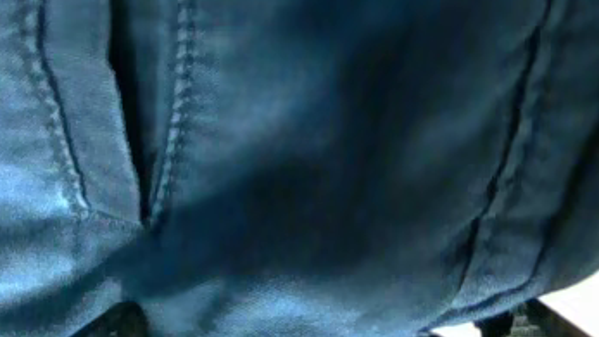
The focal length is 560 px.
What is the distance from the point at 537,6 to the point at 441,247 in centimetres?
4.2

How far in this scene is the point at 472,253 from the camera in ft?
0.315

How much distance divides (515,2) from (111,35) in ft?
0.210

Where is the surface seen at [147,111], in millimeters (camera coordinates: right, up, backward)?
(-26, 10, -96)

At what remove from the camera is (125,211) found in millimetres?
105

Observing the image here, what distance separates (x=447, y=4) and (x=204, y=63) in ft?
0.128

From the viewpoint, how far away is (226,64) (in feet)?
0.295

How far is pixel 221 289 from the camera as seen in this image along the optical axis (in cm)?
10.1

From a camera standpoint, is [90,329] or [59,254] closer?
[90,329]

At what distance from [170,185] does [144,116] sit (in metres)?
0.013

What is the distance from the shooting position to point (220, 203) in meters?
0.100

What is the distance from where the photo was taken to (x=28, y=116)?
3.85 inches

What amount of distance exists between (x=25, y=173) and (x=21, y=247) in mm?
16

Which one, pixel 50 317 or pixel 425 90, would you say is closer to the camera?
pixel 425 90

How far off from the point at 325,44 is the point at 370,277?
40 millimetres

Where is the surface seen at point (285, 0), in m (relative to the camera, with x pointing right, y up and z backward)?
(-0.002, 0.026, -0.085)

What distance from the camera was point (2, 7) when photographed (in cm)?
9.1

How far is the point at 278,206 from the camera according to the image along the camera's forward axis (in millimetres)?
98

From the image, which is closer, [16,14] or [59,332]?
[16,14]

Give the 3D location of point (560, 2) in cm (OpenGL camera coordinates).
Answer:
(3.8, 2.4, -7.9)

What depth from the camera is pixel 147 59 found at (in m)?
0.092
